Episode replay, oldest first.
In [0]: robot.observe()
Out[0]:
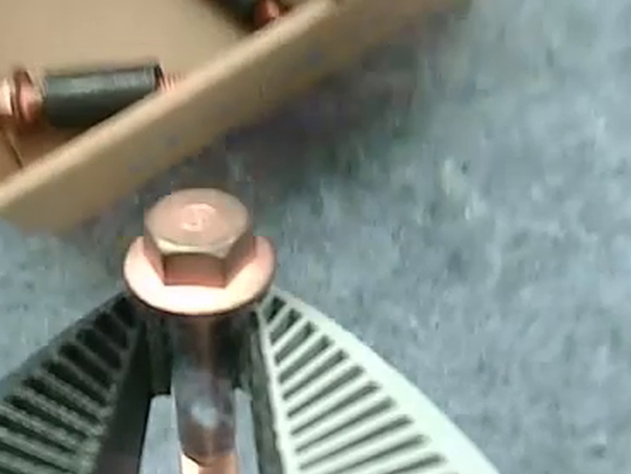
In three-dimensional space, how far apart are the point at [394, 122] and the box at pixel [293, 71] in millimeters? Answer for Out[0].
41 millimetres
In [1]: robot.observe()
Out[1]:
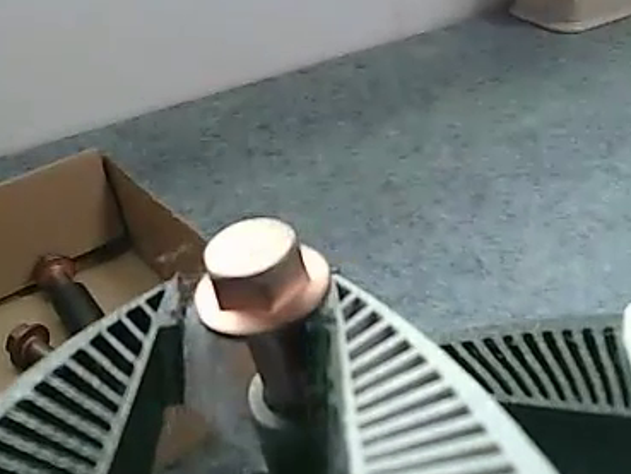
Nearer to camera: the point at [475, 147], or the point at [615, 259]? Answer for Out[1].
the point at [615, 259]
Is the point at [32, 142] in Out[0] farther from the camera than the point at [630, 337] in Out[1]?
yes
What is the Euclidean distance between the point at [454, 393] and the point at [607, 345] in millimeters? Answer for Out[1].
56 millimetres
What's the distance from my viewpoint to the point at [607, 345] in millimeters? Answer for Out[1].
141 millimetres
